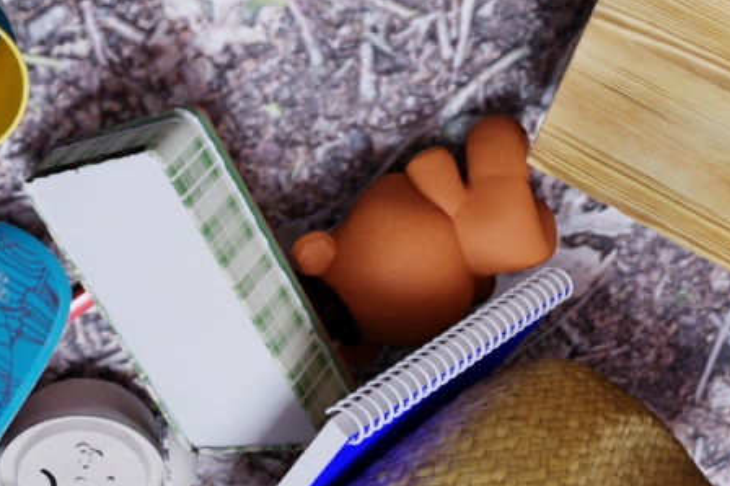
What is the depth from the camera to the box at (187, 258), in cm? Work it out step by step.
Edges: (103, 130), (282, 446)
Physical size parallel to the image plane ≈ 20.2 cm
Apparent size = √((282 − 103)² + (446 − 130)²) = 363 px
Focal length ≈ 1500 px
Distance from the camera = focal length × physical size / apparent size = 1500 × 20.2 / 363 = 83.5 cm
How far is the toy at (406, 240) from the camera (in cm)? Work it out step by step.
Edges: (301, 282), (528, 140)
Physical size parallel to the image plane ≈ 15.5 cm
Apparent size = √((528 − 301)² + (282 − 140)²) = 268 px
Distance from the camera = focal length × physical size / apparent size = 1500 × 15.5 / 268 = 86.8 cm
